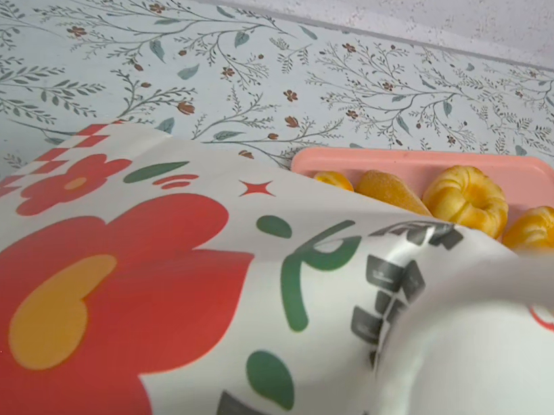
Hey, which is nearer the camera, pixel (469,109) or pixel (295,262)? Pixel (295,262).
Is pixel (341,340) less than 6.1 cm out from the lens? No
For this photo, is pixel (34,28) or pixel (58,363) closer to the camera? pixel (58,363)
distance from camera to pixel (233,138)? Around 46.0 cm.
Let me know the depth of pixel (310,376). 12.1 cm, roughly.
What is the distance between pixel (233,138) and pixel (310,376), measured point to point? Close to 35.8 cm.
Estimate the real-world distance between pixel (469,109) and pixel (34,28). Roughly 50.9 cm in a straight line.
